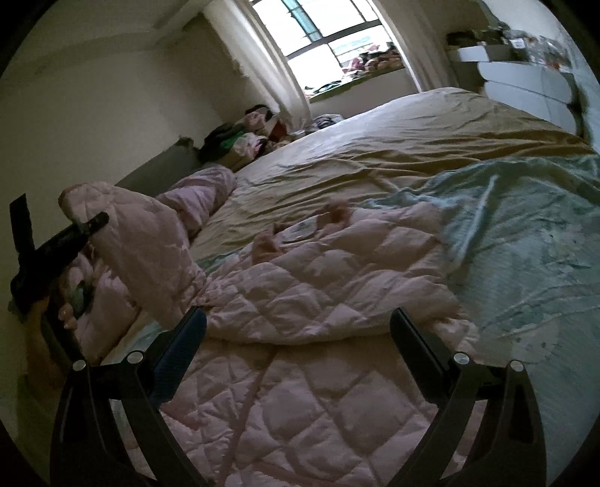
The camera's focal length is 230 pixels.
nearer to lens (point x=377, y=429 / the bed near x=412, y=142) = Point x=377, y=429.
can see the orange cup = False.
